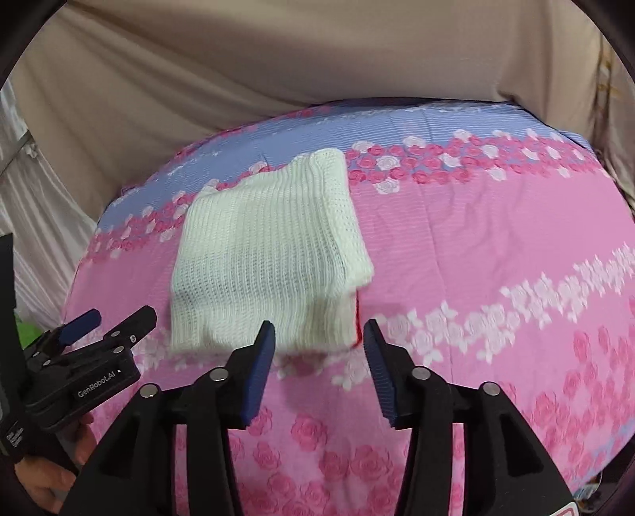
the point at (174, 358) camera range:
26.3 cm.
the bed cover at pixel (476, 246) range from camera:
25.1 cm.
the point at (293, 191) z distance from camera:
25.9 cm.
further back: the point at (171, 88) or the point at (266, 202):
The point at (171, 88).
range to the point at (364, 93):
44.4 cm.
the point at (364, 93) / the bed cover at pixel (476, 246) distance:
42.1 cm.
